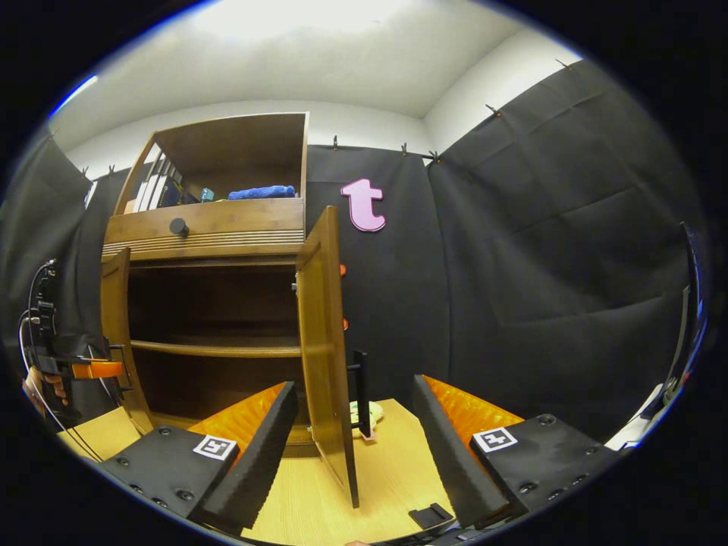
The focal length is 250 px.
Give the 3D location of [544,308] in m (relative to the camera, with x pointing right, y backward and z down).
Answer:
(0.625, -0.663, 0.131)

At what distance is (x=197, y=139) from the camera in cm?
64.9

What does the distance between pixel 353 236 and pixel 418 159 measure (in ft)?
2.54

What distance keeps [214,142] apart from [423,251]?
3.592 ft

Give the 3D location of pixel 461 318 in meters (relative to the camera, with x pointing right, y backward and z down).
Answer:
(0.447, -1.028, 0.229)

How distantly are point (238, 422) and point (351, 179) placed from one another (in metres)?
1.23

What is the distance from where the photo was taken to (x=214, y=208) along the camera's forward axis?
1.586 ft

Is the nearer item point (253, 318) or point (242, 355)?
point (242, 355)

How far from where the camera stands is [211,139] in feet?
2.23

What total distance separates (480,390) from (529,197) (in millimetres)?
907

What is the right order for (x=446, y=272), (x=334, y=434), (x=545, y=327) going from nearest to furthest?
(x=334, y=434)
(x=545, y=327)
(x=446, y=272)

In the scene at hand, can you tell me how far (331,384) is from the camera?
25.3 cm

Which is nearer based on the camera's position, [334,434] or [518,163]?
[334,434]

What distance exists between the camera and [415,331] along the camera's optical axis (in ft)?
3.46

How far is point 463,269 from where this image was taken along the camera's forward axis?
105.7 centimetres

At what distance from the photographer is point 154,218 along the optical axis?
1.407ft

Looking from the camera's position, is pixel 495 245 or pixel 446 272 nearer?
pixel 495 245

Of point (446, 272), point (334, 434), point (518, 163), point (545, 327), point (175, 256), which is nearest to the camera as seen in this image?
point (334, 434)

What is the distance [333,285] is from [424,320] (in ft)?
2.99

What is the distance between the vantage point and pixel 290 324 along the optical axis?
0.82 m

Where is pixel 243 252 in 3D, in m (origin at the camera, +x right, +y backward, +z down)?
(-0.258, -0.472, -0.050)

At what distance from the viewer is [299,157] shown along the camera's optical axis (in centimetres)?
90.9

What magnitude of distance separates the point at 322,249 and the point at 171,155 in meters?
1.00
